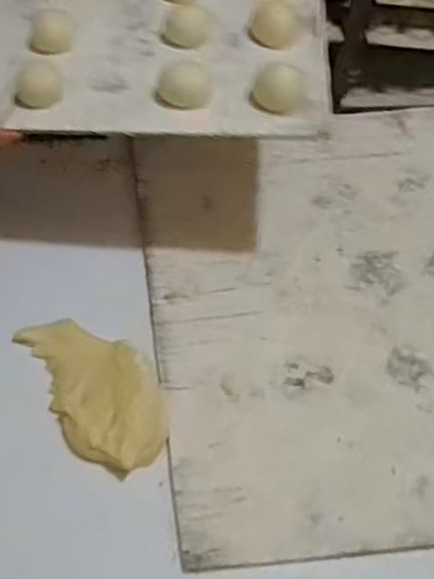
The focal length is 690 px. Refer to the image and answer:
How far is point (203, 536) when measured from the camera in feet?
1.993

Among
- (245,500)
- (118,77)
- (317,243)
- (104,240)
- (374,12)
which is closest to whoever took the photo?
(245,500)

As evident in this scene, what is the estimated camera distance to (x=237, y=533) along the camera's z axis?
61.1 centimetres

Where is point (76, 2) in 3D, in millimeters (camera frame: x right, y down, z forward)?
(-158, -319, 782)

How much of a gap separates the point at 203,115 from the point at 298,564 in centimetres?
41.6

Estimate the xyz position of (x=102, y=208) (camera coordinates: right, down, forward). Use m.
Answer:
(-0.153, -0.104, 0.913)

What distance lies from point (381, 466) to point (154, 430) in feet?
0.707

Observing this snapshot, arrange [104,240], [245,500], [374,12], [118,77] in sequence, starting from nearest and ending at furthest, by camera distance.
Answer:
[245,500]
[118,77]
[104,240]
[374,12]

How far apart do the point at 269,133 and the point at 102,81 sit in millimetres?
180

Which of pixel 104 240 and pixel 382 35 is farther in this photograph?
pixel 382 35

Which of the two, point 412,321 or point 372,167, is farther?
point 372,167

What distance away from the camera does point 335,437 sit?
26.52 inches

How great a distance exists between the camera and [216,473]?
0.642m

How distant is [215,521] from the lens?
2.018 feet

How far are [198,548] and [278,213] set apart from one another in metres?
0.411

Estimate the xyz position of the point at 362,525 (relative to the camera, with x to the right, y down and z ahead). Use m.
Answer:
(0.129, 0.213, 0.628)

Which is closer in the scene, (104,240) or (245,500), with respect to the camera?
(245,500)

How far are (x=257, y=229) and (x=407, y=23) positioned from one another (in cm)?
103.1

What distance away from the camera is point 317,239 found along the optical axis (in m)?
0.827

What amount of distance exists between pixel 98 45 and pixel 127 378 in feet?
1.172

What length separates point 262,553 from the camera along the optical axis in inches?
23.78

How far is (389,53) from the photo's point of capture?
170.5 cm

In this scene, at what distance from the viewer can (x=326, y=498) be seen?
0.640 meters
